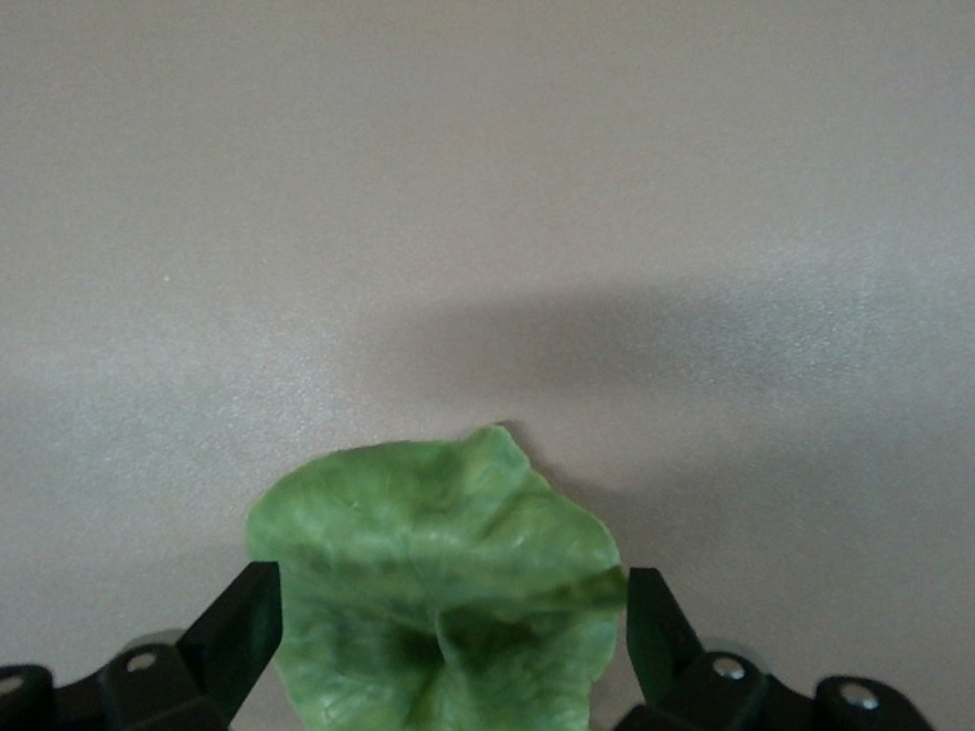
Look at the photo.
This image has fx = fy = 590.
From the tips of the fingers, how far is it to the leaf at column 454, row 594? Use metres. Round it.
About 0.01 metres.
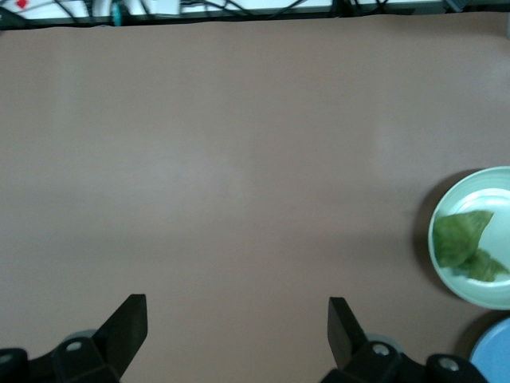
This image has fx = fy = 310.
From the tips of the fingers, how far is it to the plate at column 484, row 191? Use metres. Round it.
About 0.44 metres.
